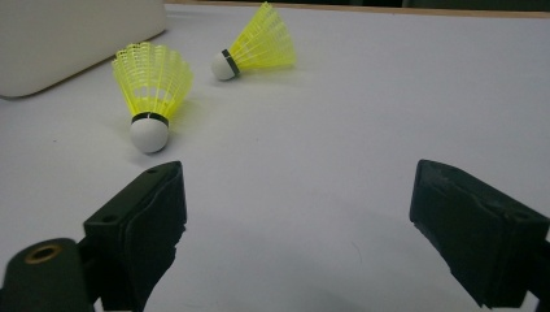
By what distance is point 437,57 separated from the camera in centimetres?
28.8

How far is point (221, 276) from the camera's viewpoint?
0.137 meters

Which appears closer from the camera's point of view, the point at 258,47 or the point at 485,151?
the point at 485,151

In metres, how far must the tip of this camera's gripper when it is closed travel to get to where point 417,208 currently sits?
0.044

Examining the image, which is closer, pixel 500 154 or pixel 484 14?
pixel 500 154

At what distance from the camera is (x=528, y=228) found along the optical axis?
60mm

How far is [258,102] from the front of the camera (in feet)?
0.839

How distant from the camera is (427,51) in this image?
0.302m

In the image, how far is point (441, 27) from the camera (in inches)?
13.63

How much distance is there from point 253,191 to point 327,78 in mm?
155

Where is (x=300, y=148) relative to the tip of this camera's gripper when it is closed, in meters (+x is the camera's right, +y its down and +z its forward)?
(0.010, -0.011, 0.090)

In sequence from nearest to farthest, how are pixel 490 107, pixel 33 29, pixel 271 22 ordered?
pixel 490 107 → pixel 271 22 → pixel 33 29

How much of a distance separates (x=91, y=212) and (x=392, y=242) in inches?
7.02

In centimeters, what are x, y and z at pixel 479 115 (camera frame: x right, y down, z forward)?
(15.6, -3.1, 21.3)

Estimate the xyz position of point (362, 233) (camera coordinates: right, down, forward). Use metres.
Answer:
(0.046, 0.041, 0.148)

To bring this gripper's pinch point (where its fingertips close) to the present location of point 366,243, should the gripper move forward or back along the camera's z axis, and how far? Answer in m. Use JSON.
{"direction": "forward", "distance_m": 0.031}

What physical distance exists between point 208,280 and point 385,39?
32.6 centimetres

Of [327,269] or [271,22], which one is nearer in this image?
[327,269]

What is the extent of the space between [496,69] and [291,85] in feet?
0.626

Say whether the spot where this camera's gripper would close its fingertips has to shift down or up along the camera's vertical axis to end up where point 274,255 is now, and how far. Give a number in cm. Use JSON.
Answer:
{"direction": "down", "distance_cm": 4.4}

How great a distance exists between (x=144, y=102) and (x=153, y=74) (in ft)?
0.079

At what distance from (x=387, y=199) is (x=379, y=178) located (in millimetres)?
16

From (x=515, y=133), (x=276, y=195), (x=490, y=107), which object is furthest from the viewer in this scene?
(x=490, y=107)

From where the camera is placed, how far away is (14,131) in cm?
26.0

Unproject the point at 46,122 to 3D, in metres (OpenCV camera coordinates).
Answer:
(-0.218, -0.031, 0.266)

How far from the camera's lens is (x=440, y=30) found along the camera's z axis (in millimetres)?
340

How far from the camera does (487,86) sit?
241 millimetres
